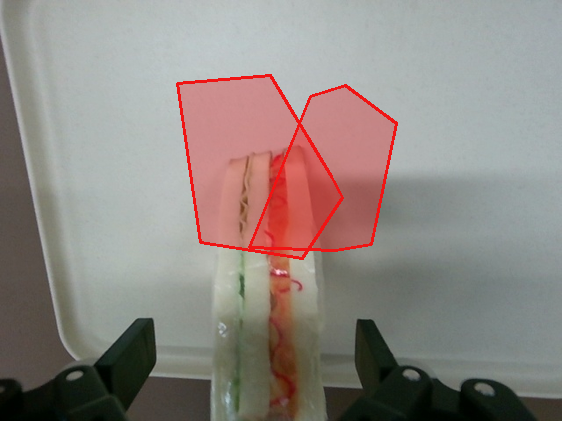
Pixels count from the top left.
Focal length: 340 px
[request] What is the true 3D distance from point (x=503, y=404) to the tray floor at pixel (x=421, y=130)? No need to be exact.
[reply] 0.15 meters.
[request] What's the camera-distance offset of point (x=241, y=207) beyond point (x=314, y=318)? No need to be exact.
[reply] 0.03 meters.
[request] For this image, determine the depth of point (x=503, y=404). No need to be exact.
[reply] 0.09 meters.
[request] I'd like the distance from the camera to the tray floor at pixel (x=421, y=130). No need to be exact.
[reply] 0.20 meters.
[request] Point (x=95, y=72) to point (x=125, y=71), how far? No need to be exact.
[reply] 0.02 meters.
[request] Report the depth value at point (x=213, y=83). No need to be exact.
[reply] 0.20 meters.
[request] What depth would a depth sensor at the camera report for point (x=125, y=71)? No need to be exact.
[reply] 0.20 meters.
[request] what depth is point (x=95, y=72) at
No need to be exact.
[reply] 0.20 meters.
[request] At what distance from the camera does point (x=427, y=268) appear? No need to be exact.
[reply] 0.22 meters.
